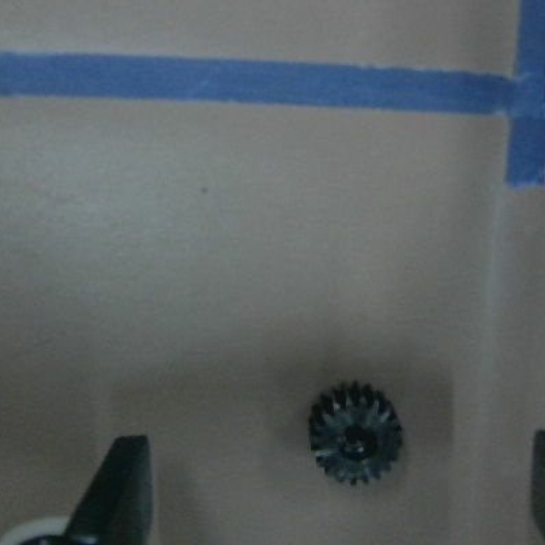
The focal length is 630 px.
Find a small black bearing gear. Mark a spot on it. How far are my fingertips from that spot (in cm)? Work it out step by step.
Where the fingertips would meet: pixel (337, 447), depth ≈ 16.0 cm
Small black bearing gear: pixel (356, 432), depth ≈ 15.5 cm
Forward = object depth - fingertip depth = 15.5 - 16.0 = -0.5 cm
Right of the fingertips ≈ 0.4 cm
Down from the fingertips ≈ -0.5 cm
Total distance = sqrt(forward^2 + right^2 + down^2) = sqrt((-0.5)^2 + 0.4^2 + (-0.5)^2) = 0.8 cm
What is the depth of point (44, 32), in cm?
14.4
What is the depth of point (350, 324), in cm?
15.5
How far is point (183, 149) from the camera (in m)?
0.148
